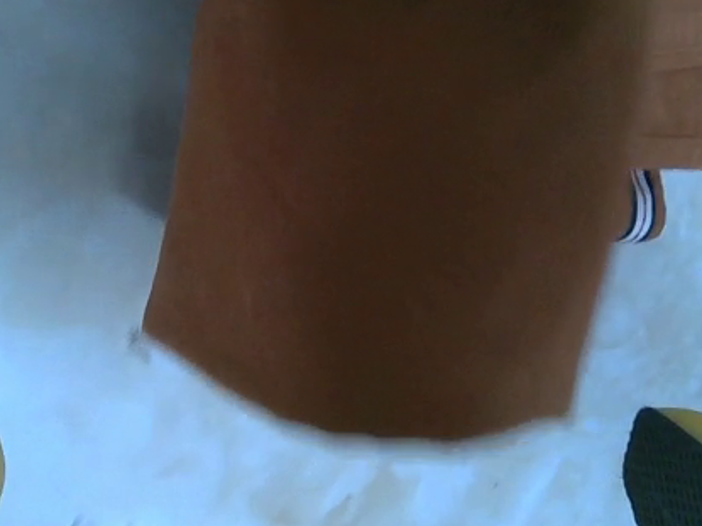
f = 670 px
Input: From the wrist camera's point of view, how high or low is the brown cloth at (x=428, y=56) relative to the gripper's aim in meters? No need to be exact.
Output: Up by 0.05 metres
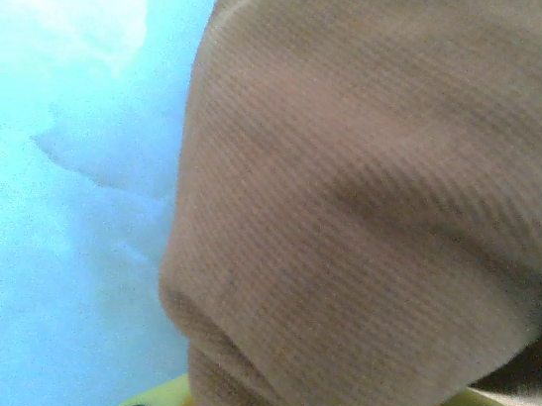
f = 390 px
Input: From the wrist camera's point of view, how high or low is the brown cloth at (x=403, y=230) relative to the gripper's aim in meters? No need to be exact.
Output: Up by 0.05 metres
